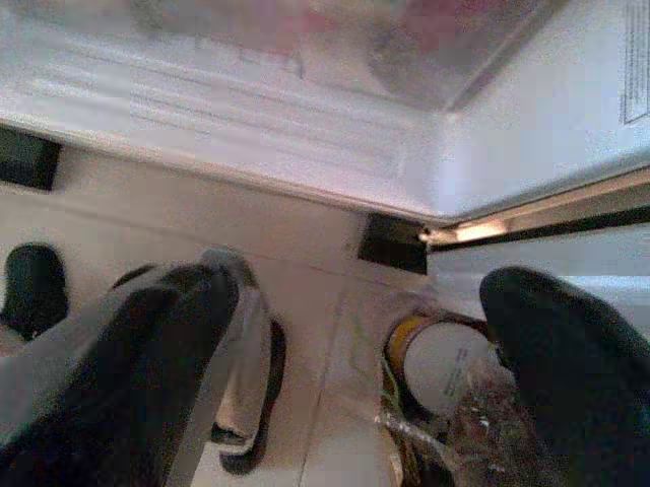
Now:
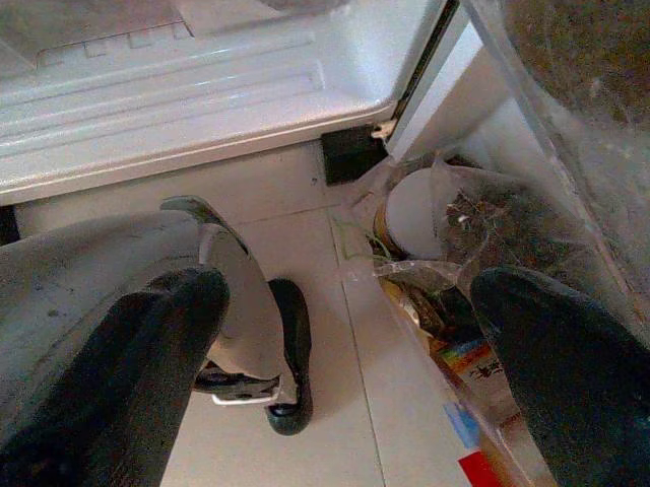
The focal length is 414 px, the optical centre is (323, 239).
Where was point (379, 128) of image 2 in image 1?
[428, 231]
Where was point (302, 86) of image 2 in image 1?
[377, 168]
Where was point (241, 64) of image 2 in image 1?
[331, 122]
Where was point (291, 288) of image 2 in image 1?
[279, 335]
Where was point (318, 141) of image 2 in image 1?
[367, 215]
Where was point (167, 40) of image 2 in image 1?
[274, 67]
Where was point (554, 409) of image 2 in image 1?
on the gripper
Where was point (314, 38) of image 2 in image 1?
[409, 129]
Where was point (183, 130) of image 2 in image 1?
[249, 155]
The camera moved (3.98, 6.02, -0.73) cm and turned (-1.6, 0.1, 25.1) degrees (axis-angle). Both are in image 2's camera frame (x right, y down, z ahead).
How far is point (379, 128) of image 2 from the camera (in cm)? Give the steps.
In image 1: (428, 231)
Lens distortion: small
Corrected for the turn = (428, 231) rotated by (1.6, -0.1, -25.1) degrees = (412, 176)
Parallax in y = 176 − 128 = 48 px
Pixels from centre = 176 − 239 = -63 px
Depth = (focal length × move down − pixels from centre × move ahead) ÷ parallax = (414 × 6.02 − (-63) × (-0.73)) ÷ 48 = (2492.28 − 45.99) ÷ 48 = 2446.29 ÷ 48 = 51.0 cm
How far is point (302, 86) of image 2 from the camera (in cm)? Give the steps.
In image 1: (377, 168)
Lens distortion: small
Corrected for the turn = (377, 168) rotated by (1.6, -0.1, -25.1) degrees = (339, 140)
Parallax in y = 140 − 86 = 54 px
Pixels from centre = 140 − 239 = -99 px
Depth = (focal length × move down − pixels from centre × move ahead) ÷ parallax = (414 × 6.02 − (-99) × (-0.73)) ÷ 54 = (2492.28 − 72.27) ÷ 54 = 2420.01 ÷ 54 = 44.8 cm
